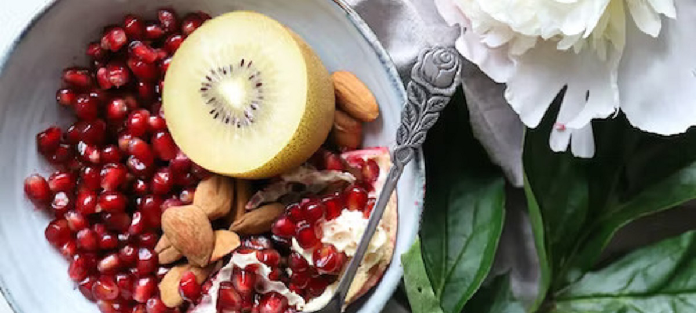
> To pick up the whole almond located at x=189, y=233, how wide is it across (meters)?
0.014 meters.
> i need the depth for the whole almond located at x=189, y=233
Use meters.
0.516 meters.
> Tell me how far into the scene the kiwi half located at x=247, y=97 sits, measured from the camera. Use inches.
20.3 inches.
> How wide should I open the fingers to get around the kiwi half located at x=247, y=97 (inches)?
2.0 inches.
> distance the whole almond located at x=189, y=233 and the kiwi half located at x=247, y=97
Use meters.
0.047 meters.
